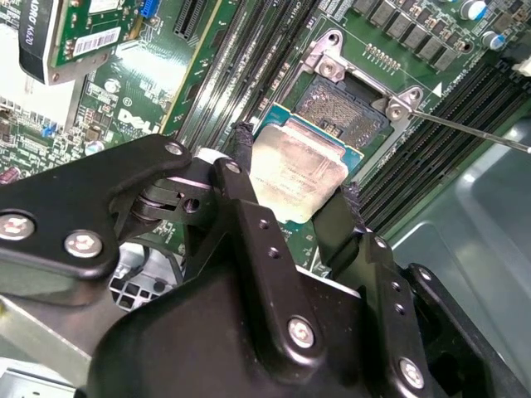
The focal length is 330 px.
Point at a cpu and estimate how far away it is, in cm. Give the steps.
Location: (302, 171)
Edge pixels: (253, 146), (331, 194)
Size in pixels = √((331 - 253)² + (194 - 146)²) = 92 px
Physical size ≈ 4.2 cm
Depth = focal length × physical size / size in pixels = 330 × 4.2 / 92 = 15.1 cm
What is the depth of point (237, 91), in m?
0.183
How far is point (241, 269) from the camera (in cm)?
7.6
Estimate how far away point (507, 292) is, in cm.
15.7
